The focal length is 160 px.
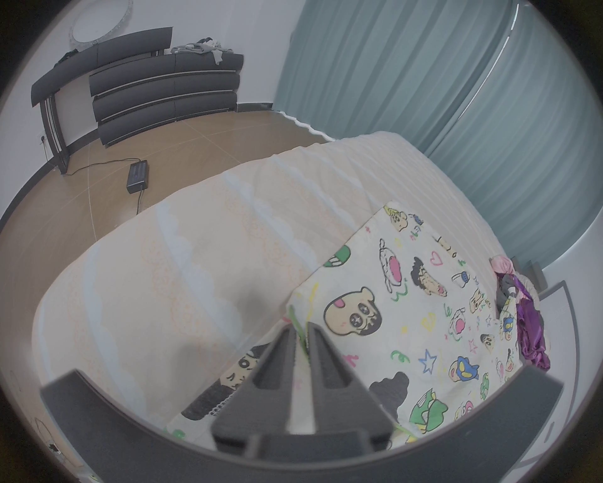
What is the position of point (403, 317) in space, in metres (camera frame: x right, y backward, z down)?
(0.093, -0.125, 0.069)

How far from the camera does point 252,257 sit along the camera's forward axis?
0.118 meters

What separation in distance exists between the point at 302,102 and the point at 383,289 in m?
1.996

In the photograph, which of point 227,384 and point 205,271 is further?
point 205,271

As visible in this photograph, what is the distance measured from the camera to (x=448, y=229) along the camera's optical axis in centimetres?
29.1

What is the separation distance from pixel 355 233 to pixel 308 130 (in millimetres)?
1824

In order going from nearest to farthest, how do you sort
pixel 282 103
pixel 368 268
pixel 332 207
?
pixel 368 268, pixel 332 207, pixel 282 103

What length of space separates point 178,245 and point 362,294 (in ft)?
0.485

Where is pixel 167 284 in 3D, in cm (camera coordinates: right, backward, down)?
(-8.6, -8.6, 2.8)

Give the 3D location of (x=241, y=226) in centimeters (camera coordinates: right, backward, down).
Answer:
(-4.9, -12.9, -1.3)

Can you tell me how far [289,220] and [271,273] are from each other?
0.055 metres

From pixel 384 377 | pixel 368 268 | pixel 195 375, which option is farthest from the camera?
pixel 368 268

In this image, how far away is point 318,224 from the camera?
15.8 centimetres

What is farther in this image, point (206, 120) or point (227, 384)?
point (206, 120)

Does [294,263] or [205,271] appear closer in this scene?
[205,271]

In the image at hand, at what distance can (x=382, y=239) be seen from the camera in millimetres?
174

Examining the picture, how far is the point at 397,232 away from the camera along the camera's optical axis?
0.627 feet

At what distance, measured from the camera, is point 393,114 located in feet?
3.299

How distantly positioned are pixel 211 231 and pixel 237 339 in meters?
0.080

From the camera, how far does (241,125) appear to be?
1.137 m

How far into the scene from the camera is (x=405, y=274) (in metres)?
0.157

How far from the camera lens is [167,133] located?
812mm

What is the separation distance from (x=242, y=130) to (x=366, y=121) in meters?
1.063
